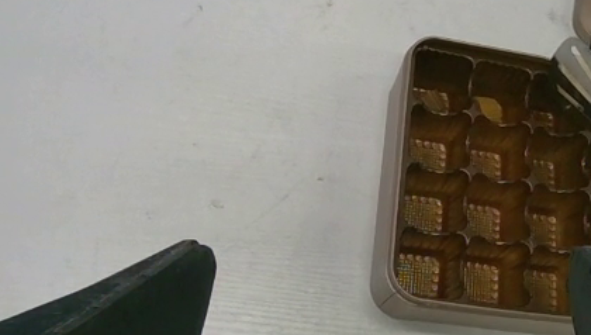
Input: What's the camera's distance to the spot at <545, 304>, in cm?
Output: Its depth is about 38.6 centimetres.
Input: How far away does the spot at <186, 58> sit from the point where this was shot, in cm?
Output: It's 45.5 centimetres away.
Input: Pick the nearer of the spot at <541, 34> and the spot at <283, 252>.
Output: The spot at <283, 252> is closest.
Input: If I'm looking through this camera, how far away is the spot at <44, 149>, in cm?
Output: The camera is 42.5 centimetres from the spot at <44, 149>.
Input: Between the spot at <37, 133> and the spot at <481, 304>, which is at greater depth?
Output: The spot at <37, 133> sits farther back.
Input: Estimate the distance that separates the spot at <44, 149> and the spot at <481, 304>. (Unit: cm)
Output: They're about 29.5 centimetres apart.
